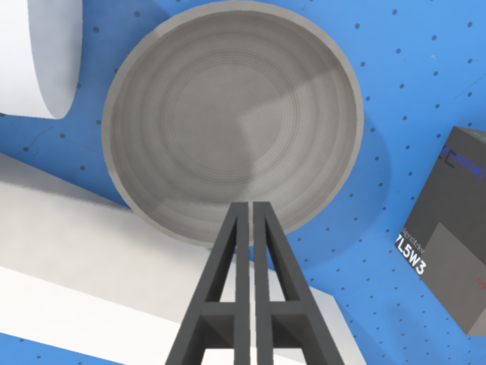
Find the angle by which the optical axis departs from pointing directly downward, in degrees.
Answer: 31
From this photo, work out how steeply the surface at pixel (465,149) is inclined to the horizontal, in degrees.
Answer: 90
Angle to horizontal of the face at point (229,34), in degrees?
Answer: 33
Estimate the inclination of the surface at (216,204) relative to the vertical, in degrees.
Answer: 51
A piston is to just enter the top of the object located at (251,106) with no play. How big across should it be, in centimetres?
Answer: 9.8
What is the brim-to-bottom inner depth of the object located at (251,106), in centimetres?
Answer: 2.8
